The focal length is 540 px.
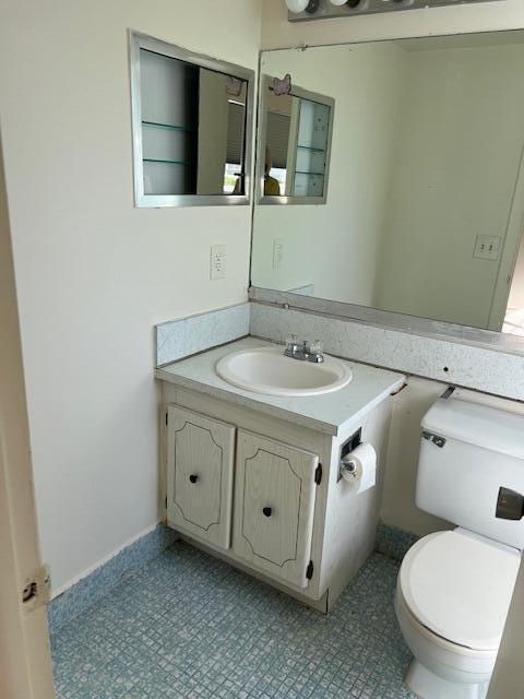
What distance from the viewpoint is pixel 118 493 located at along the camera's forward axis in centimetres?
190

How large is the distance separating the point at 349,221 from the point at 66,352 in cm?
122

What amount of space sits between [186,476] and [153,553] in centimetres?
37

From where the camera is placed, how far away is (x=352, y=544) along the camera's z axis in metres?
1.97

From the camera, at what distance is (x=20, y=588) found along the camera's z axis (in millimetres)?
576

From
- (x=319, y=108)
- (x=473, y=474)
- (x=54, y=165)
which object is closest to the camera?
(x=54, y=165)

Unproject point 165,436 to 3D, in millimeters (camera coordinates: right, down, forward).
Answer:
(-361, 324, 2023)

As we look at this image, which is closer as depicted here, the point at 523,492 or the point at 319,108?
the point at 523,492

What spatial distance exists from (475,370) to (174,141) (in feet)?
4.22

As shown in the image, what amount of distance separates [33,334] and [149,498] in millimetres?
846

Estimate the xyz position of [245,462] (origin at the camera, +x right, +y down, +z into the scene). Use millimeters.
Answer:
(-57, 379, 1815)

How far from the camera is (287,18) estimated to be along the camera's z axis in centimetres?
196

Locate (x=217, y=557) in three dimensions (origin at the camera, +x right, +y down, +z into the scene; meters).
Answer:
(-0.17, 0.81, 2.12)

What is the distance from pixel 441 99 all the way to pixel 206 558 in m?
1.89

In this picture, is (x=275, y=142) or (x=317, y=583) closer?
(x=317, y=583)

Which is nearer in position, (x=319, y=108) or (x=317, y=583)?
(x=317, y=583)

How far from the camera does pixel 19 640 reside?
58 cm

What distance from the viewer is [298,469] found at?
5.53 ft

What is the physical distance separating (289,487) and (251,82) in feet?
4.87

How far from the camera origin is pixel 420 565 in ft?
5.20

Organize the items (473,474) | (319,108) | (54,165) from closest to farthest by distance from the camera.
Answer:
(54,165)
(473,474)
(319,108)

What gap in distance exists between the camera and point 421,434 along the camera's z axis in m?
1.81

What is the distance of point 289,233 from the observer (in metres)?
2.27
